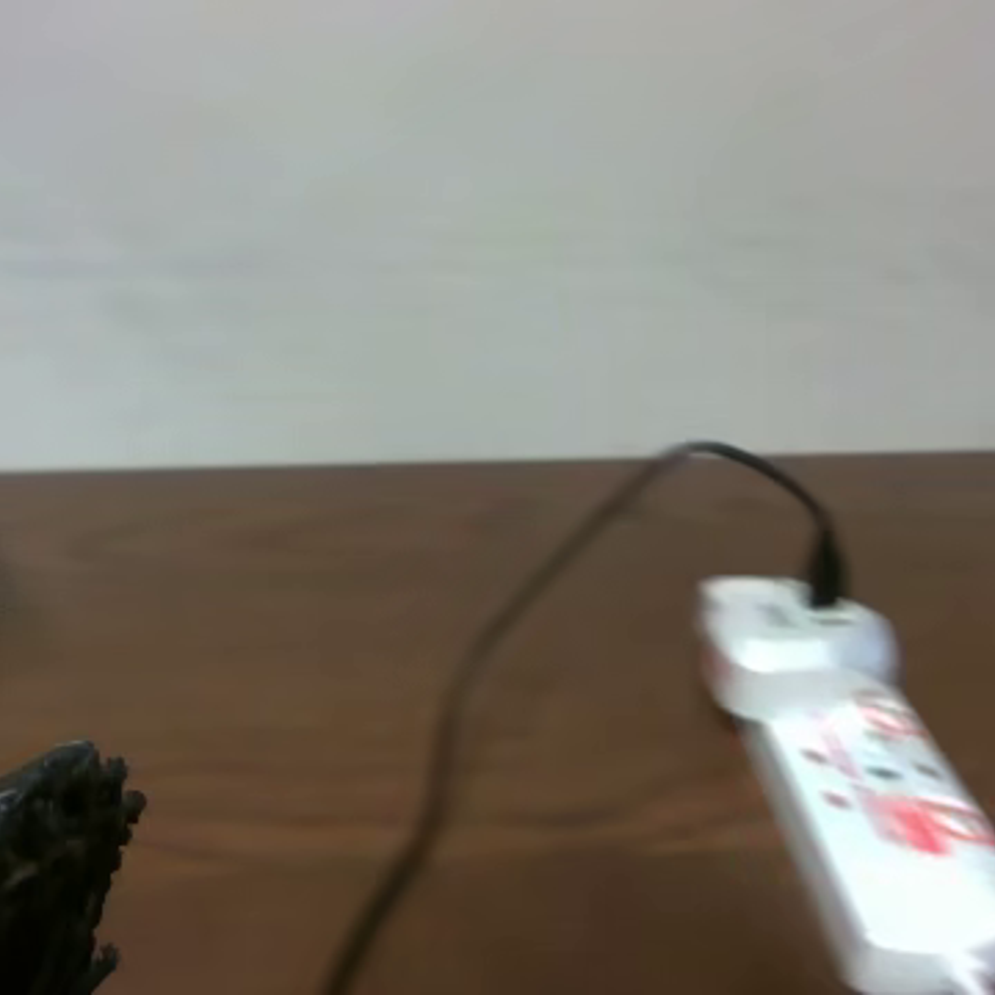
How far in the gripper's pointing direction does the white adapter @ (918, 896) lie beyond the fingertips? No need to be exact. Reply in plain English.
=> Along where the gripper points, the separation between its tips and the white adapter @ (918, 896) is 13 centimeters.
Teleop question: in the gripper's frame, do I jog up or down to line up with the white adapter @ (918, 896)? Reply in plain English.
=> For pointing at the white adapter @ (918, 896), the required vertical shift in the end effector's frame is down.
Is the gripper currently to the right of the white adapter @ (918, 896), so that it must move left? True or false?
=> false
